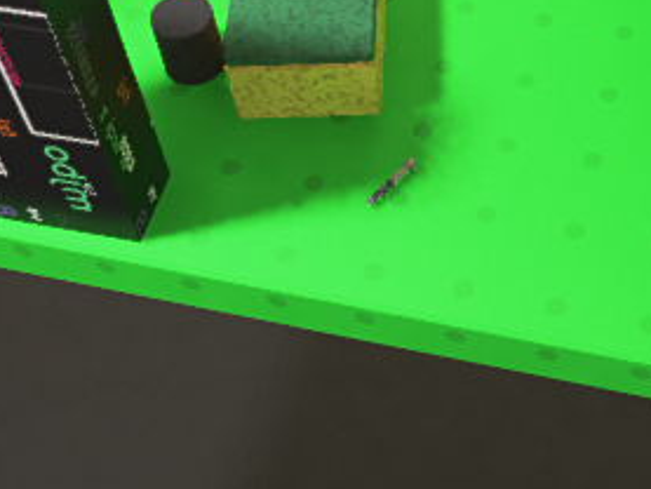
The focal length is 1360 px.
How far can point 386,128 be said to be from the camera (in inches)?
23.00

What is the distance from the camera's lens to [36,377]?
1269 mm

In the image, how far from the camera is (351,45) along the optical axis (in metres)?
0.559

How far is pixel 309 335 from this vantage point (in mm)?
1258

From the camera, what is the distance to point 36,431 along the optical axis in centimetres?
123.8
